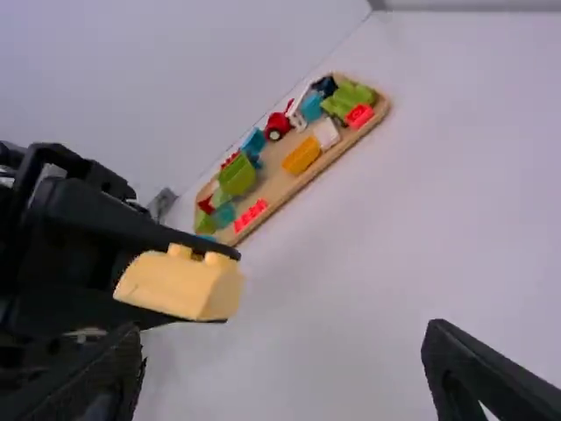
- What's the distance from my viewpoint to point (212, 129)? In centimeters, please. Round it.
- The camera is 80 cm from point (212, 129).
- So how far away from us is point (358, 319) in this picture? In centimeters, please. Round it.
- 30 cm, roughly.
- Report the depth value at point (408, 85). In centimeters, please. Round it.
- 47 cm, roughly.
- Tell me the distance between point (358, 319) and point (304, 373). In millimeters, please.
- Roughly 67 mm.
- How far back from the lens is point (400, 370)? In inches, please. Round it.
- Roughly 10 in from the viewpoint.
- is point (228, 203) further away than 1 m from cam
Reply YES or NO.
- NO
